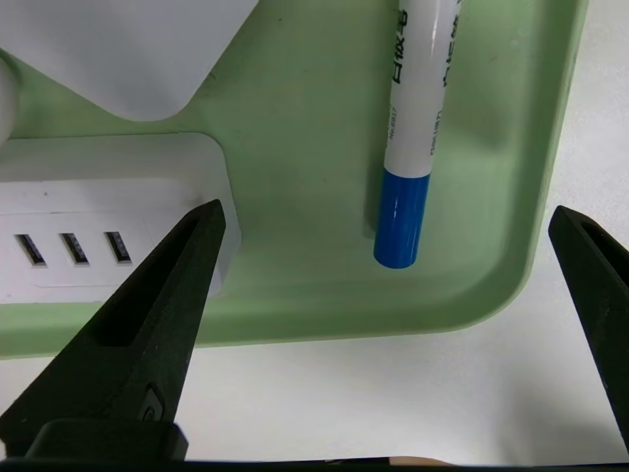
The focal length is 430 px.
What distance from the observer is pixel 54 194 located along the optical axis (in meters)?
0.128

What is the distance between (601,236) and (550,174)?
4.9 cm

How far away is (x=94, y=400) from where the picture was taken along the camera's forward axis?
0.066 metres

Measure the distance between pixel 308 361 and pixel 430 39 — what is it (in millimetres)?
165

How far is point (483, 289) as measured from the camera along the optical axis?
0.179 metres

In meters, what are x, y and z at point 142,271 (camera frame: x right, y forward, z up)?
(-0.036, 0.093, -0.007)

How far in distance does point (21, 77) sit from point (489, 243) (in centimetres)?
17.2

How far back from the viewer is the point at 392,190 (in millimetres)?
140

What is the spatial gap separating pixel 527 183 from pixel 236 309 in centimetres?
13.4

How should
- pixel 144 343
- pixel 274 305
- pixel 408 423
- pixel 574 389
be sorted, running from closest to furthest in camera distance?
1. pixel 144 343
2. pixel 274 305
3. pixel 574 389
4. pixel 408 423

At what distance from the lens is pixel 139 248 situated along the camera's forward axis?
13.8 cm

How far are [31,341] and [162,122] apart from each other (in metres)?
0.141

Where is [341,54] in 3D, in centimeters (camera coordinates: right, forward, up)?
(0.8, 12.8, 5.5)

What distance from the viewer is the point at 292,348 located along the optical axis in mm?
216

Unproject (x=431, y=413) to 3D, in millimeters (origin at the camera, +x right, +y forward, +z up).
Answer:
(70, 246, -106)

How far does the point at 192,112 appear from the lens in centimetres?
14.3

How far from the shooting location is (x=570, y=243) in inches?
3.99

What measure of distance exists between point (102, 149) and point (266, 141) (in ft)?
0.171

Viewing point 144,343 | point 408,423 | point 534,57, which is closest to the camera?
point 144,343

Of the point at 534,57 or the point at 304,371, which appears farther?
the point at 304,371

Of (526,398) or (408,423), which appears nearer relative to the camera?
(526,398)

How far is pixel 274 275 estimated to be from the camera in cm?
18.4
